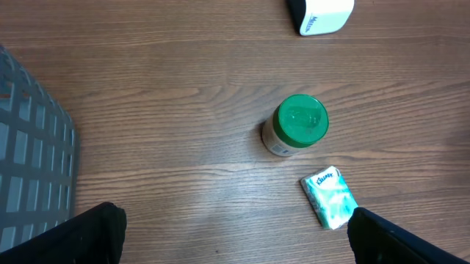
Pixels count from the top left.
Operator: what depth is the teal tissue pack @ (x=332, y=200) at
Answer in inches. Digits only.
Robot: 12.7
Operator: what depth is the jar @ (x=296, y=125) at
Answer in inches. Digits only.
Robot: 11.3
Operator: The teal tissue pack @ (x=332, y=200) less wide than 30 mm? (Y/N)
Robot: N
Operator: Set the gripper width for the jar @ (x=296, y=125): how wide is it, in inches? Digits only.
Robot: 2.3
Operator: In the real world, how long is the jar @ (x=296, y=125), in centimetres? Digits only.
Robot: 9.5
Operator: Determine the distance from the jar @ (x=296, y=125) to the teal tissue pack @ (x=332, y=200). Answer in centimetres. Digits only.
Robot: 12.3
